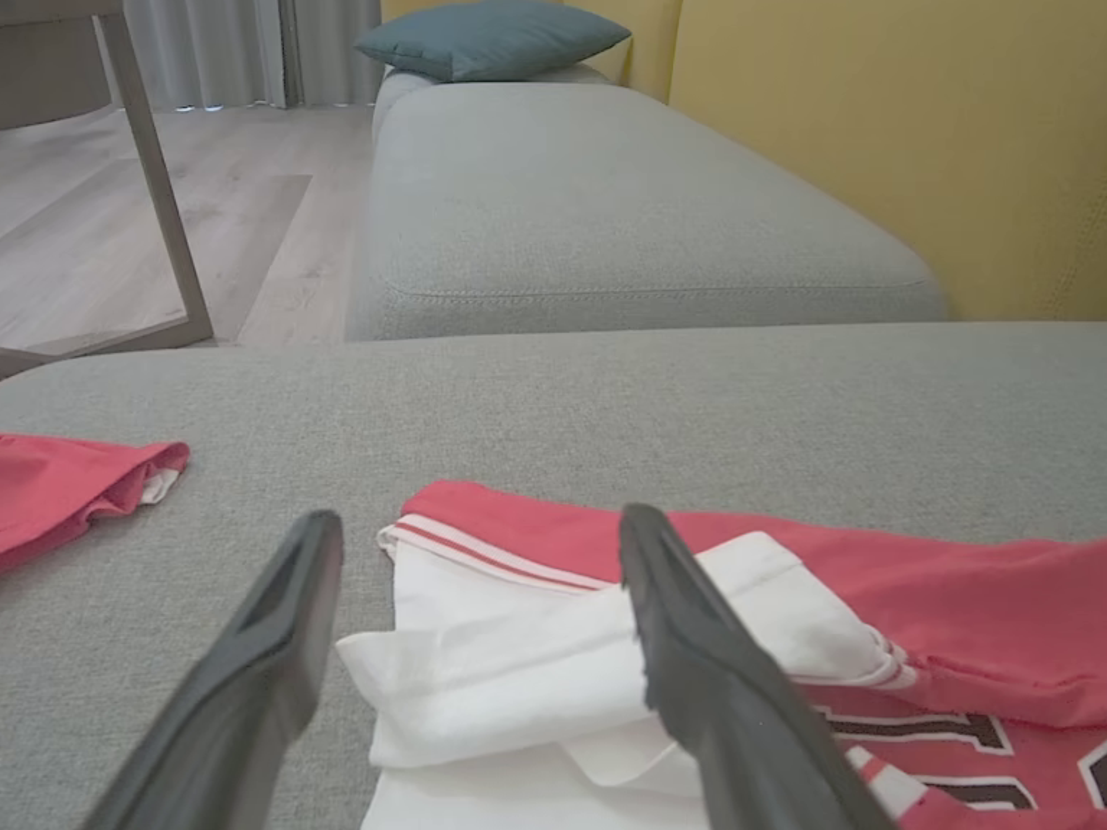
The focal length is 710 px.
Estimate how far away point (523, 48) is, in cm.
153.4
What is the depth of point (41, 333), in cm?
132.1
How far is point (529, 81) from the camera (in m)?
1.587
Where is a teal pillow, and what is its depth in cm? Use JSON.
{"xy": [499, 39], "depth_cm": 152.6}
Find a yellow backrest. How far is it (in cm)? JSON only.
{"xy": [1088, 94], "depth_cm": 54.4}
